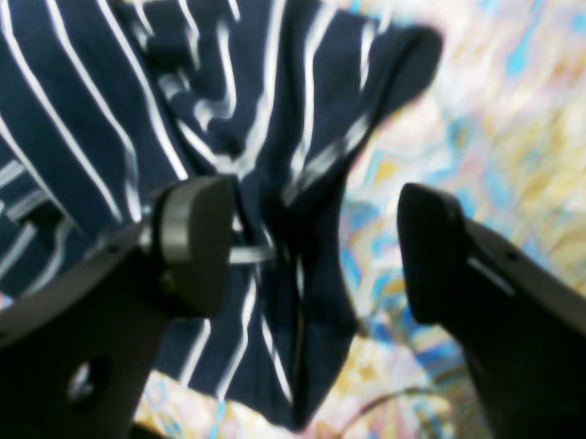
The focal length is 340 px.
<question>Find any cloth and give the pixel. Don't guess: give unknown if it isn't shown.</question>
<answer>(527, 122)</answer>
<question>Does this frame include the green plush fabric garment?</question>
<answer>No</answer>
